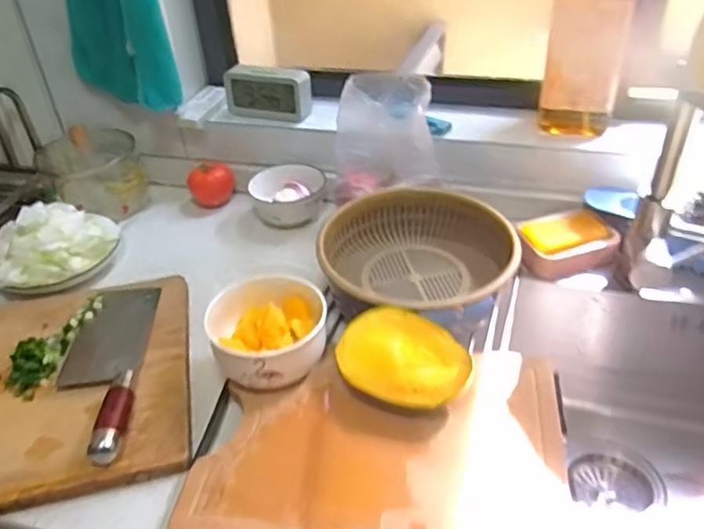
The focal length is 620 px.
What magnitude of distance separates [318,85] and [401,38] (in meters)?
1.348

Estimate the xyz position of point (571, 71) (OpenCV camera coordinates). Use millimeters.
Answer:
(297, -262, 842)

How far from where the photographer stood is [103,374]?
2.305ft

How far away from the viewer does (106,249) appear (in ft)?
2.829

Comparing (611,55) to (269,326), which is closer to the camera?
(269,326)

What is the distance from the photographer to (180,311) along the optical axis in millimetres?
782

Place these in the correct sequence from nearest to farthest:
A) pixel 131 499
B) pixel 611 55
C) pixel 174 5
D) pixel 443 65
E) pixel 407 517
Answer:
pixel 407 517 < pixel 131 499 < pixel 611 55 < pixel 174 5 < pixel 443 65

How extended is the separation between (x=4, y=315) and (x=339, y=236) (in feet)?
1.455

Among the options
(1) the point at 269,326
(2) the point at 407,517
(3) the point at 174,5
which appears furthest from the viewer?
(3) the point at 174,5

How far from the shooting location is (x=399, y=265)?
79.9cm

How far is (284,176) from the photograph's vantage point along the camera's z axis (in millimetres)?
946

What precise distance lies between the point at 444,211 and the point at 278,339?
11.24 inches

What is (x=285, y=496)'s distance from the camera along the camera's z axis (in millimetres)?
551

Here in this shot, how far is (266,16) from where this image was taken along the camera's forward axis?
2.081 m

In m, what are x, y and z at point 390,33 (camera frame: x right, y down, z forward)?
(0.138, -0.819, 2.204)

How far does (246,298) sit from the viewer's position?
0.675 m

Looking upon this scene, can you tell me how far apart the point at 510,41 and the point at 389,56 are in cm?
43.2

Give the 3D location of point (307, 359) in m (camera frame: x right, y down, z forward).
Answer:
(-0.045, 0.095, 0.626)

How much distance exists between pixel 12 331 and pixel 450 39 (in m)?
1.787

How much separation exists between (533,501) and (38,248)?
66.3 centimetres

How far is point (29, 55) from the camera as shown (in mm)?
992

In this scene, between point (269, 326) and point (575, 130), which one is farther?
point (575, 130)
